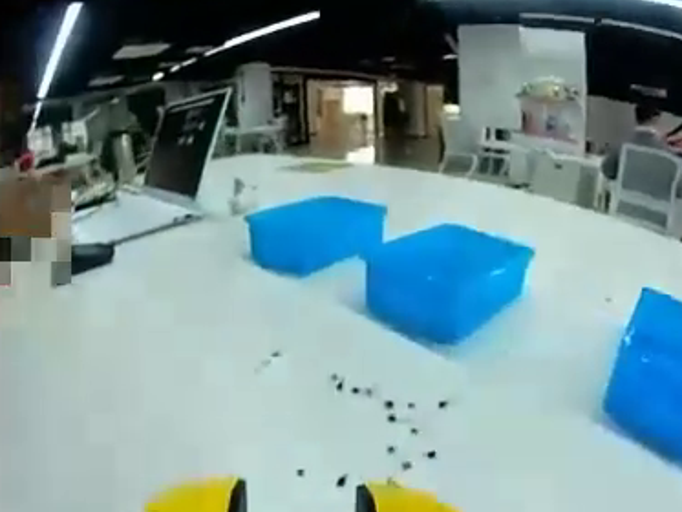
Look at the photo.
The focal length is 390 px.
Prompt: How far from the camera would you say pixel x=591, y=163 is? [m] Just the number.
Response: 2.62

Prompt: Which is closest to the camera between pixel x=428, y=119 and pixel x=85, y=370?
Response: pixel x=85, y=370

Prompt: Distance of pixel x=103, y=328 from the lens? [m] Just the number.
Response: 0.33

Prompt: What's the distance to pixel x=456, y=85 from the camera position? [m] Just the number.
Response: 4.80

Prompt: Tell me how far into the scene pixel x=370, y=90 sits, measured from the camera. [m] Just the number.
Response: 4.70

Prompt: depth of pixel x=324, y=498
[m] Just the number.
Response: 0.17

